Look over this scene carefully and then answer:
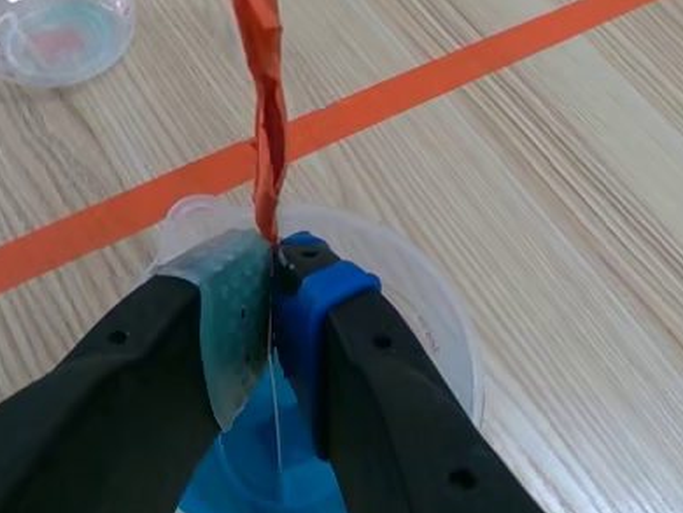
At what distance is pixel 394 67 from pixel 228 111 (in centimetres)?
8.6

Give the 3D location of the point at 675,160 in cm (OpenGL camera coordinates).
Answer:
(16.0, 4.6, -32.7)

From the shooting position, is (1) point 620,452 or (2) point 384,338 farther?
(1) point 620,452

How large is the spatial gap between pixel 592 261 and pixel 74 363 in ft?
0.84

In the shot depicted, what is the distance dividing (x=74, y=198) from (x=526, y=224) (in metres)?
0.19

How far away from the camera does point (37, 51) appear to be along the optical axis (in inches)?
11.29

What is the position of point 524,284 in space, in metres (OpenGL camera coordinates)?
(0.076, -0.012, -0.288)

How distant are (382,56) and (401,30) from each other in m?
0.02

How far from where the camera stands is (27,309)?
262mm

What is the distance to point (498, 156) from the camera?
318 millimetres

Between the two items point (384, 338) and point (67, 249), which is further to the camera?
point (67, 249)

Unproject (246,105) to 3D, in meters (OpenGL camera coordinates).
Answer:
(-0.044, 0.070, -0.318)

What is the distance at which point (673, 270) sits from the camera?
0.30 m

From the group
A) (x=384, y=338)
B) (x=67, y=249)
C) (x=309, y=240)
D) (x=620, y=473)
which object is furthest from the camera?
(x=67, y=249)

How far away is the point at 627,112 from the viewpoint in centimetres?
33.9

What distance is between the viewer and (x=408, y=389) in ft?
0.26

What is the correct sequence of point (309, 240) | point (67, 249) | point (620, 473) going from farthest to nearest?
1. point (67, 249)
2. point (620, 473)
3. point (309, 240)

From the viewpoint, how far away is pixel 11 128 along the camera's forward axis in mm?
300

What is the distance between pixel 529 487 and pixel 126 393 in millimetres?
203

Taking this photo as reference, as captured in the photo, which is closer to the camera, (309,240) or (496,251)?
(309,240)

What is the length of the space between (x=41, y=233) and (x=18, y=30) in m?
0.08

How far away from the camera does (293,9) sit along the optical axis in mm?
351

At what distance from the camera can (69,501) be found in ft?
0.23
